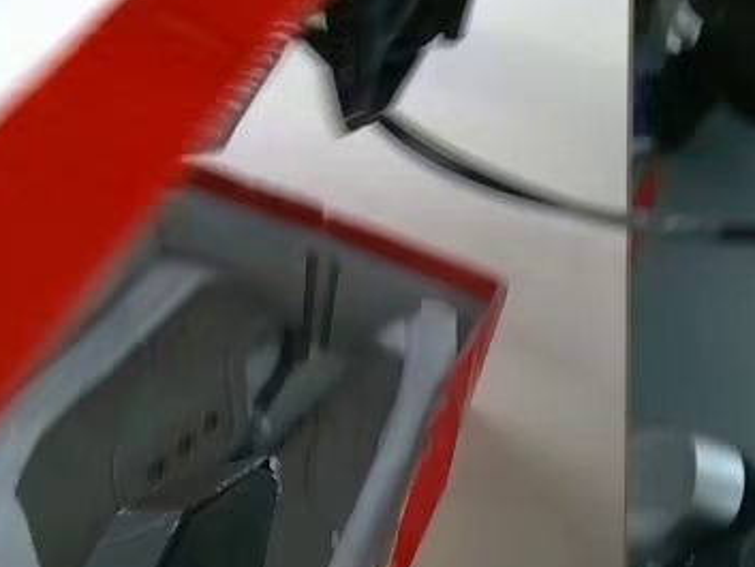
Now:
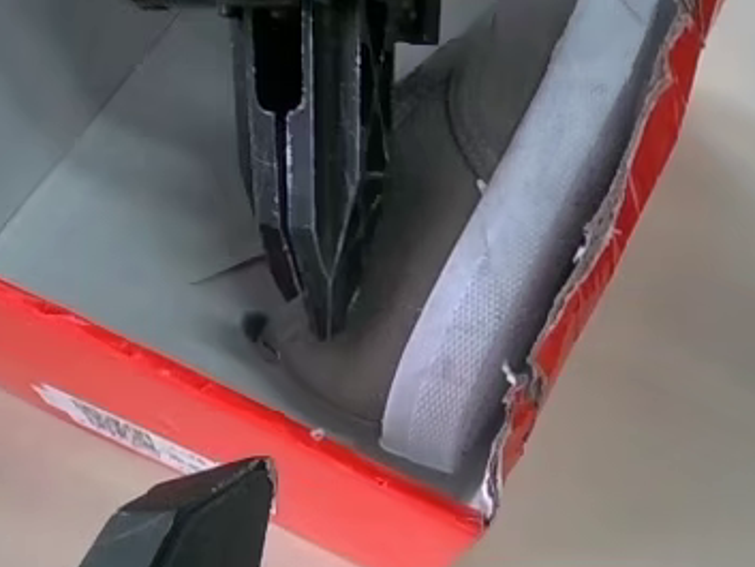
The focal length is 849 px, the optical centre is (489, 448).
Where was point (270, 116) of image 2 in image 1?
hidden
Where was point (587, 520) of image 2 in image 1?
out of view
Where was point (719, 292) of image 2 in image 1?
[515, 566]
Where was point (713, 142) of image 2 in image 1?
[500, 446]
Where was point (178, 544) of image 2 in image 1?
on the gripper
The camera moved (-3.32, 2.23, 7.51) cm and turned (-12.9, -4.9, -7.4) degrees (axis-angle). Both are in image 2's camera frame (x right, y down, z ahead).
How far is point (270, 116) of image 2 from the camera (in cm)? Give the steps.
In image 1: hidden, so can't triangulate
Depth by eye ≈ 17.2 cm
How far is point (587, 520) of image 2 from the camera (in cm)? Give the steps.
In image 1: out of view, so can't triangulate
Depth by eye ≈ 22.9 cm
